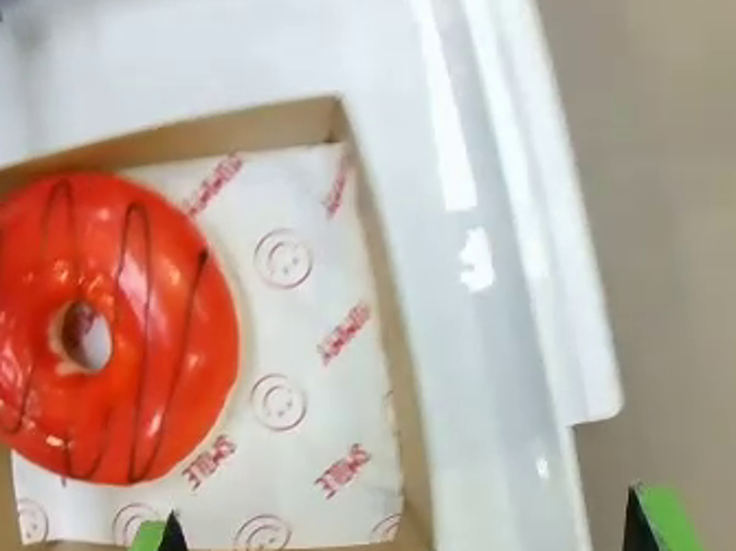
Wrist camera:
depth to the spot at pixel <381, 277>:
22 centimeters.
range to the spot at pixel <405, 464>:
23 centimeters.
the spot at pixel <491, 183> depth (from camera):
23 centimeters.
